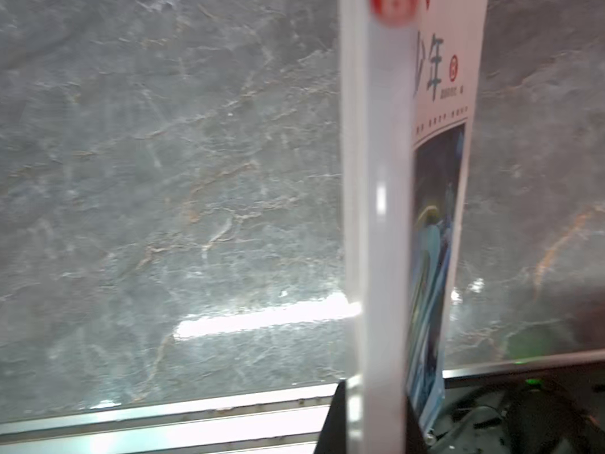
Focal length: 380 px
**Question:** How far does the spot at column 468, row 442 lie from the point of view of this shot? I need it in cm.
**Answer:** around 32.4cm

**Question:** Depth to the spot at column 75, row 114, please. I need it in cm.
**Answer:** around 34.5cm

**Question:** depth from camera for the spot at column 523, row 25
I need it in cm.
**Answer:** around 26.6cm

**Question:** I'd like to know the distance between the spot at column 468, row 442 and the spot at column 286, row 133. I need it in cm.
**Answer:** around 28.7cm

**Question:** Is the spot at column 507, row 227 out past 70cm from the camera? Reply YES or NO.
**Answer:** NO

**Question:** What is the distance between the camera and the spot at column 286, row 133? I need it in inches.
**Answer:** around 12.5in

